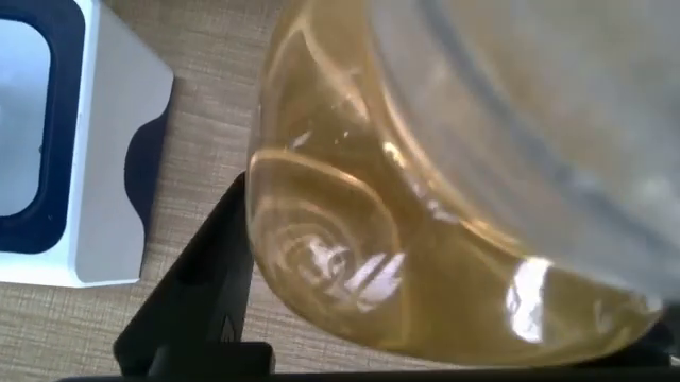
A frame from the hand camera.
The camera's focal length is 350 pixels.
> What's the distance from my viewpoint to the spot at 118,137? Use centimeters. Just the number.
12.6
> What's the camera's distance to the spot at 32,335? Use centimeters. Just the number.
16.1
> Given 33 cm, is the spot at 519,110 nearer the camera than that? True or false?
True.
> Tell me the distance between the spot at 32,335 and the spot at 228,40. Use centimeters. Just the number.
17.2
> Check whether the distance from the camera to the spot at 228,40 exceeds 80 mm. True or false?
True.
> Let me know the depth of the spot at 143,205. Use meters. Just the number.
0.151
